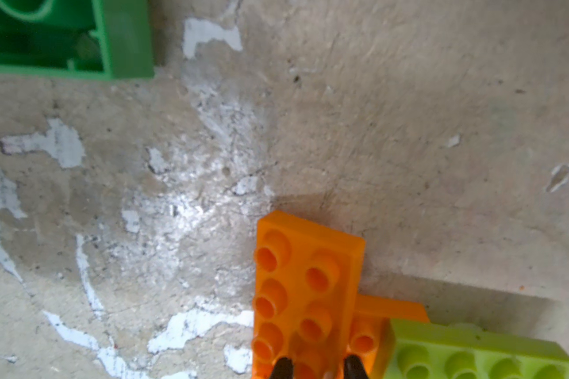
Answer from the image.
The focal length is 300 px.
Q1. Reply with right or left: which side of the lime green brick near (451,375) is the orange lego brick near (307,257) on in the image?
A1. left

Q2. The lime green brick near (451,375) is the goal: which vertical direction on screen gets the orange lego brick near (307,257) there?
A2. down

